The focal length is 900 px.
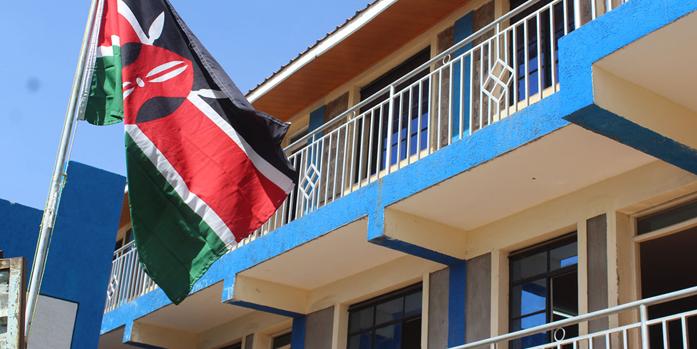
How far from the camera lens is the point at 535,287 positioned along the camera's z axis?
9004mm

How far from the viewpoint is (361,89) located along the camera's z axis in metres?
13.0

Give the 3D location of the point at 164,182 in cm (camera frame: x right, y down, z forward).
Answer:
(-136, 6, 667)

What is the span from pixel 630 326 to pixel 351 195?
4.25m

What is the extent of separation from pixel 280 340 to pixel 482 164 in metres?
5.62

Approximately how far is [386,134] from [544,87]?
312cm

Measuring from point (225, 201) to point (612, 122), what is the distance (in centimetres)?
298

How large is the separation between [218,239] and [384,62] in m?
6.45

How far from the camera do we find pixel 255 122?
7.04 metres

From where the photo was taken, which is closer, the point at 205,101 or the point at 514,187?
the point at 205,101

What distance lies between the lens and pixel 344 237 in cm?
1018

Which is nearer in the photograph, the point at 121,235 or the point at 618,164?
the point at 618,164

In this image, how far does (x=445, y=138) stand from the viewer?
10.7 meters

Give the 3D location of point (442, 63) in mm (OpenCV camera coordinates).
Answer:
(1184, -1392, 11321)

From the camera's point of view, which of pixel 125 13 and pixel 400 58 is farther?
pixel 400 58

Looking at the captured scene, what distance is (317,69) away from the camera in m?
12.8

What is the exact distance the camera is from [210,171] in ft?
22.3

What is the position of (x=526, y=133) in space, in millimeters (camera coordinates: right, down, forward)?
(1544, -354, 7825)

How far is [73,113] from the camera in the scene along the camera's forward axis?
6.42m

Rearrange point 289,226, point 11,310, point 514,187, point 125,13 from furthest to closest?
1. point 289,226
2. point 514,187
3. point 125,13
4. point 11,310

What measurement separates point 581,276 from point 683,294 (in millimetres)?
2687

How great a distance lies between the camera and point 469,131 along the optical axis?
9.92 meters

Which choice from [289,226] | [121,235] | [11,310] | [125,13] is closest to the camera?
[11,310]
